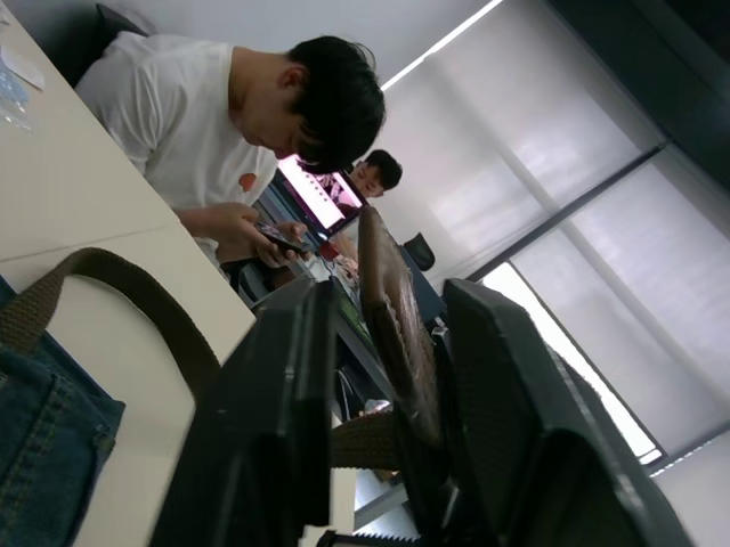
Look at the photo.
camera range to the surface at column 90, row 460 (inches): 10.5
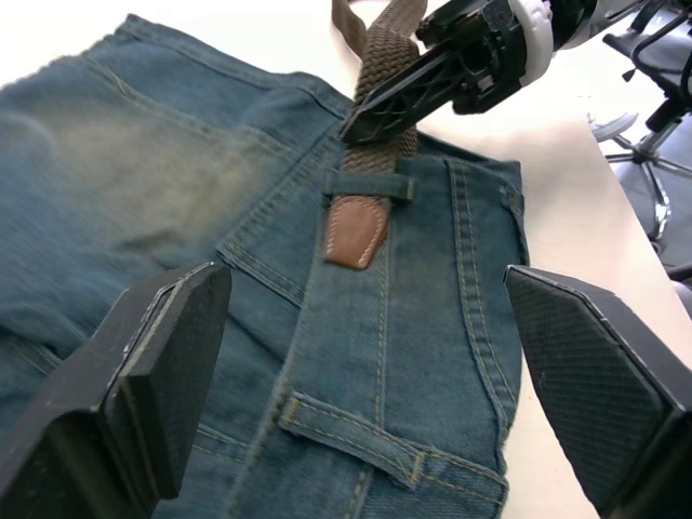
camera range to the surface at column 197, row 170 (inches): 10.1
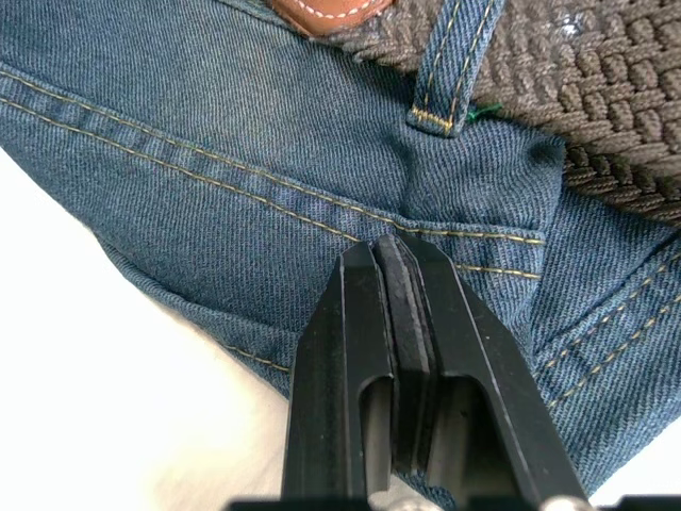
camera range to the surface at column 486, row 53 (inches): 3.7
